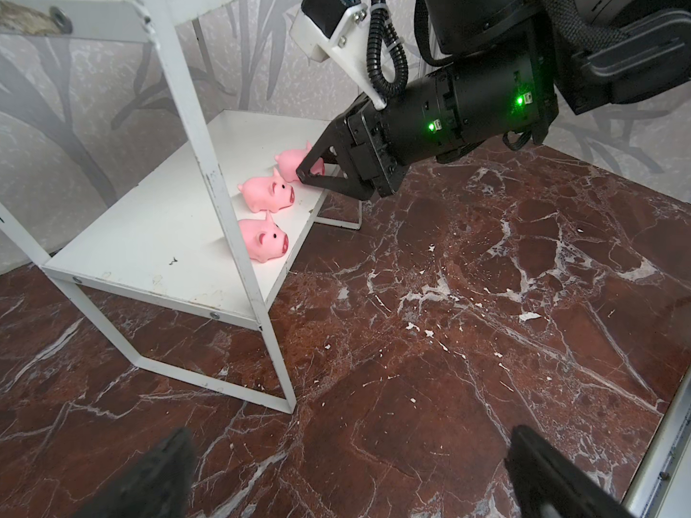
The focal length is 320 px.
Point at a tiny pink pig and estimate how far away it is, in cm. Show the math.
Position in the image: (264, 238)
Endpoints: (259, 220), (271, 258)
Span in pixels = sqrt((271 - 259)^2 + (258 - 220)^2) = 40 px
Actual span ≈ 3.0 cm
Depth = focal length * actual span / span in pixels = 320 * 3.0 / 40 = 24.0 cm
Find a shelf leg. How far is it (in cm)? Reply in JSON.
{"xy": [162, 34], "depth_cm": 11.2}
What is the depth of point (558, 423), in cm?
33.3
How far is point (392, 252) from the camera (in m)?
0.496
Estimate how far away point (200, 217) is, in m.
0.304
